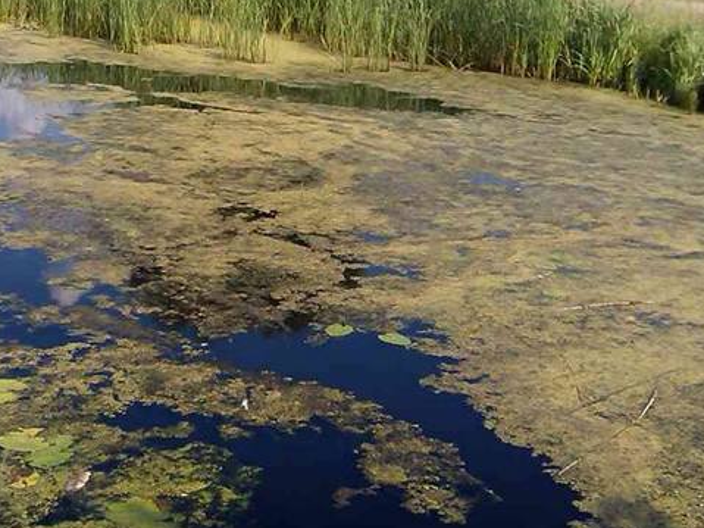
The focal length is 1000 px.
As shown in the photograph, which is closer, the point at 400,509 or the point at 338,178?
the point at 400,509

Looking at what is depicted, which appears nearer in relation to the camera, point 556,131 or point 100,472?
point 100,472

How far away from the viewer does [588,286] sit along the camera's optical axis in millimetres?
3725

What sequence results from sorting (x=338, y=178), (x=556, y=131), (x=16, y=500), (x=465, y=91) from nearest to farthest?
(x=16, y=500), (x=338, y=178), (x=556, y=131), (x=465, y=91)

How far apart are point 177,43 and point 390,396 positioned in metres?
6.57

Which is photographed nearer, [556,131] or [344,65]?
[556,131]

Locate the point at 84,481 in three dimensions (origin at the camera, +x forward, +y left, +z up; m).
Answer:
(2.20, 0.59, -0.48)

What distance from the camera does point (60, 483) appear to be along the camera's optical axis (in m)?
2.19

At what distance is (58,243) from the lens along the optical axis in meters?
3.68

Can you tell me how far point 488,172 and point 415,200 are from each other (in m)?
0.73

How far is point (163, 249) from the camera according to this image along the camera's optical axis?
3720 millimetres

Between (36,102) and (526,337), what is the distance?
13.2 ft

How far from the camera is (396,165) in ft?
17.1

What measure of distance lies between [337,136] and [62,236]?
2356mm

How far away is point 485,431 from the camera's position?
8.72 feet

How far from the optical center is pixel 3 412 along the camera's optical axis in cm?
247

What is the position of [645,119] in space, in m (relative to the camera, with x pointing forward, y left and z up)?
(6.81, -1.93, 0.95)

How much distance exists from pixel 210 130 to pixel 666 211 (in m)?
2.49

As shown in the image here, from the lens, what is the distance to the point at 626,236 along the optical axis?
4.33 metres

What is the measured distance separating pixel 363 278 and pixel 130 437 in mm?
1416

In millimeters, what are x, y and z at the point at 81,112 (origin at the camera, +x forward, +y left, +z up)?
(5902, 1618, 907)

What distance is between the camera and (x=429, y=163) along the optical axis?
5259 mm

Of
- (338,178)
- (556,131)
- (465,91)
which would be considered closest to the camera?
(338,178)
